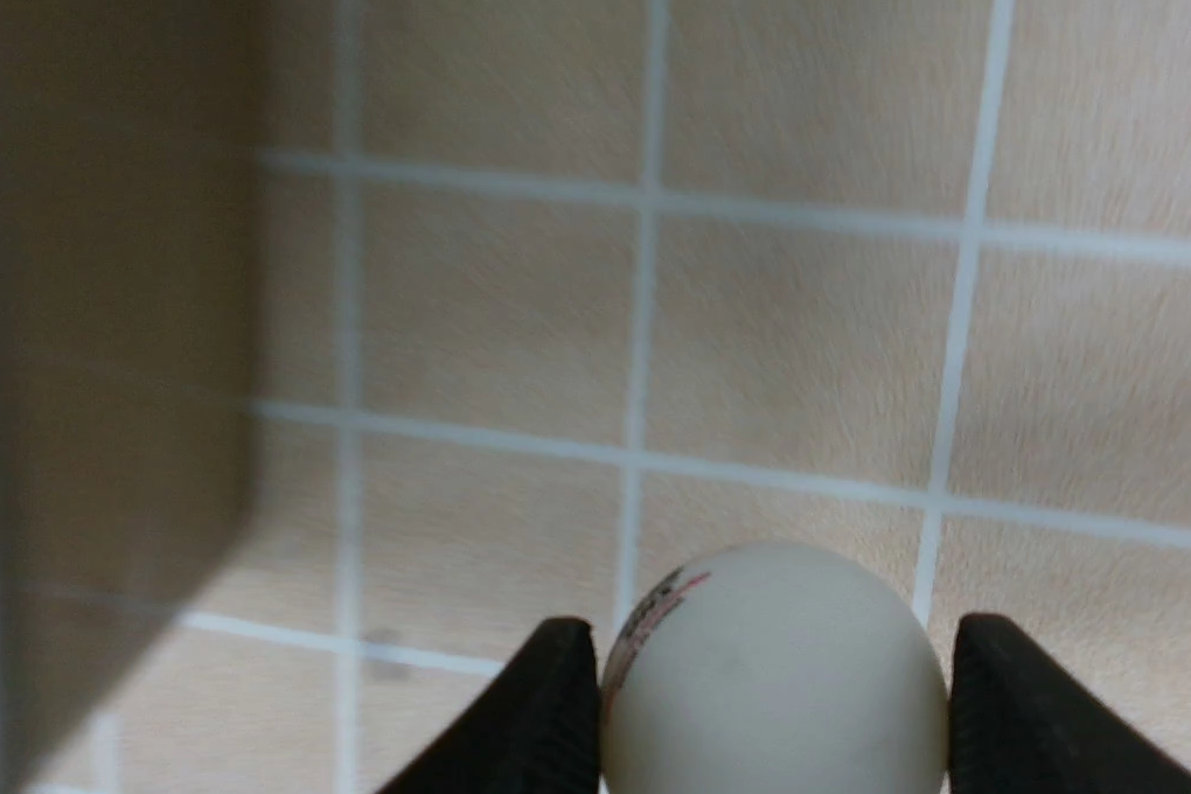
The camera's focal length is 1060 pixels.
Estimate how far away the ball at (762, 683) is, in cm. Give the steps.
Actual size: about 3.7 cm
Edge pixels: (603, 683), (944, 683)
Size in the image = 944 - 603 = 341 px
Depth = focal length * actual size / size in the image = 1060 * 3.7 / 341 = 11.5 cm
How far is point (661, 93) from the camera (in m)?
0.153
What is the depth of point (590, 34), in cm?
15.3
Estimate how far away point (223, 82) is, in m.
0.149
